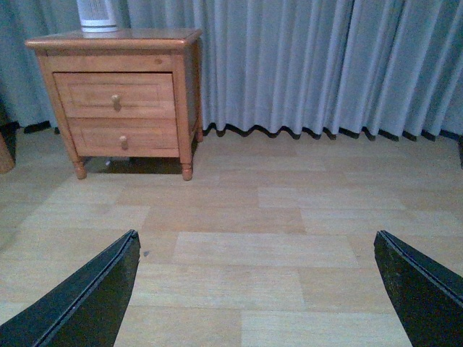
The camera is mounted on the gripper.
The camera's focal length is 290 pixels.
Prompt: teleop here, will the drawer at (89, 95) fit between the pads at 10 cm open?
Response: No

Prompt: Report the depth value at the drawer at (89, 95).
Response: ~91.2 cm

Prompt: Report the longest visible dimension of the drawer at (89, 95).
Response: ~36.6 cm

